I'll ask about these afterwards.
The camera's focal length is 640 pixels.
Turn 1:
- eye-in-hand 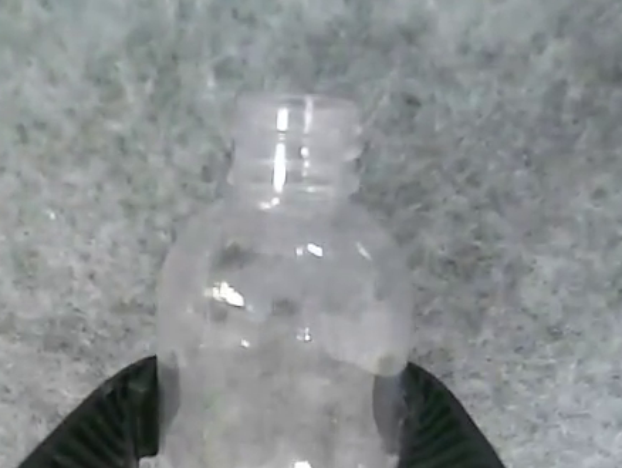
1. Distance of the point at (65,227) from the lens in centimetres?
10.8 centimetres
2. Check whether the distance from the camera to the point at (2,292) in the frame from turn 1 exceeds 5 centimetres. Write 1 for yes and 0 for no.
1
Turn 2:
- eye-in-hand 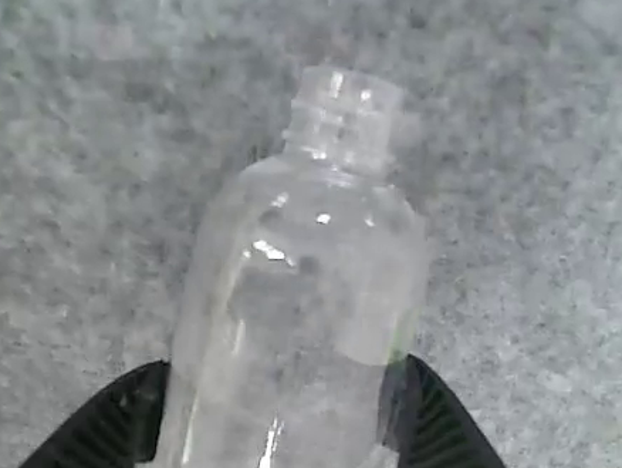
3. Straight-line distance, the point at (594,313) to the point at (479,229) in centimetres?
3.8 centimetres
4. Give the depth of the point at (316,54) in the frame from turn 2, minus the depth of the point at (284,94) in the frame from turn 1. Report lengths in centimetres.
2.5 centimetres
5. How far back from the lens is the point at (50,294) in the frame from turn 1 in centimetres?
11.2 centimetres
